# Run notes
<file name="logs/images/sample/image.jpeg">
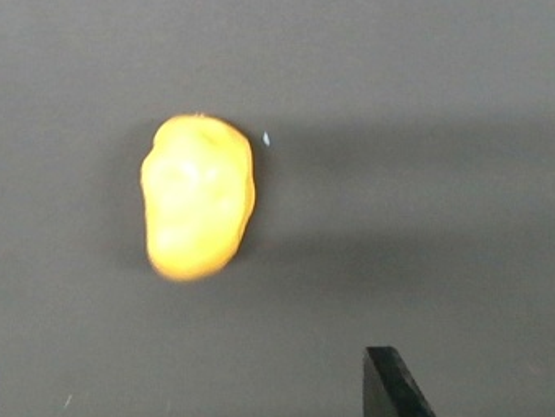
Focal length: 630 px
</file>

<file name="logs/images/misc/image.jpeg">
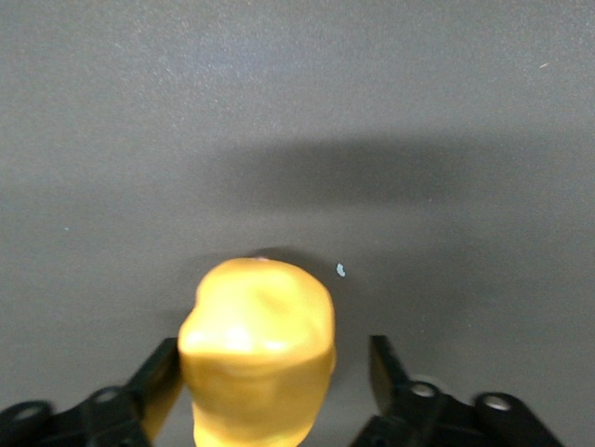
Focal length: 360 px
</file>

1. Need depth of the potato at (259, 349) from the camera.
12.1 cm
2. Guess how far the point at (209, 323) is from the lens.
12.5 cm
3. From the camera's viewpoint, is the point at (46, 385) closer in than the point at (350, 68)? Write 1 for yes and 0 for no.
0
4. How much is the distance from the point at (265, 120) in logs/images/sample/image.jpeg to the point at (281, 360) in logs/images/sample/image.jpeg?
15.7 cm
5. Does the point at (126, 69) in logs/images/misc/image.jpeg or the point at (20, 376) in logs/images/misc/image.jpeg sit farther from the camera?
the point at (20, 376) in logs/images/misc/image.jpeg
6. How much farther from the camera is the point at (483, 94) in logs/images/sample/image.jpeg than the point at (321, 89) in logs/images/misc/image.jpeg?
23.7 cm
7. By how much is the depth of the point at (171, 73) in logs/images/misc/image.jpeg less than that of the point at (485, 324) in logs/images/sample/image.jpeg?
28.1 cm
